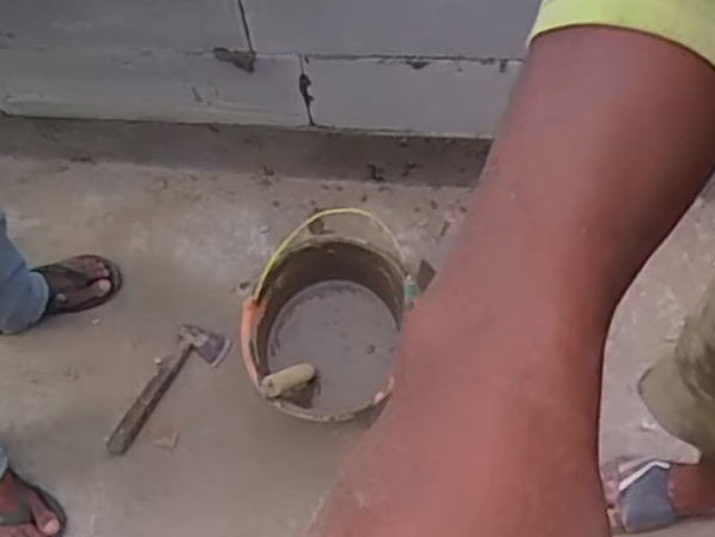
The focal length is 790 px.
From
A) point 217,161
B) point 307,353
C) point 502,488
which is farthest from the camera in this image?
point 217,161

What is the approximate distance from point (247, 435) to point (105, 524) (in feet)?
0.932

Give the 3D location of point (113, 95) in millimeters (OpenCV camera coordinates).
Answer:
(-461, -326, 1478)

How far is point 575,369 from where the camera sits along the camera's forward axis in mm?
220

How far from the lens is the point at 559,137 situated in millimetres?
263

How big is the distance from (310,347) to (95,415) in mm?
424

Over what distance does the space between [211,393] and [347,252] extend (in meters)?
0.374

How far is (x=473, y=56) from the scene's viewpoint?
1285mm

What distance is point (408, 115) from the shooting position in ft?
4.759

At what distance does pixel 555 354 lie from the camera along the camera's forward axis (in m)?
0.222

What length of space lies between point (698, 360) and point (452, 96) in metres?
0.751

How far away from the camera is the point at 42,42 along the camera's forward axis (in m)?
1.353

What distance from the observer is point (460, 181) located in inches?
62.82

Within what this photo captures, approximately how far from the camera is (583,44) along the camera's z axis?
0.938ft

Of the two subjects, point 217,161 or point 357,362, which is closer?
point 357,362

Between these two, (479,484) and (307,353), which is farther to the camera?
(307,353)

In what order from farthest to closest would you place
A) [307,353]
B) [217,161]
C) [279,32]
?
1. [217,161]
2. [307,353]
3. [279,32]

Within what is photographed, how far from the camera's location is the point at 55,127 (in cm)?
160.0

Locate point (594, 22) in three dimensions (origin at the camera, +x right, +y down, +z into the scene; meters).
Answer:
(0.085, -0.088, 0.287)

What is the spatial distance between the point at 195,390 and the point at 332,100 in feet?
1.932

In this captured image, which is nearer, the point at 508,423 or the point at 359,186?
the point at 508,423

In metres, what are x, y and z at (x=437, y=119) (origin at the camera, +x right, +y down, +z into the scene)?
(0.145, -0.270, 1.438)

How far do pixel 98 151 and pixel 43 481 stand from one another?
68.6cm
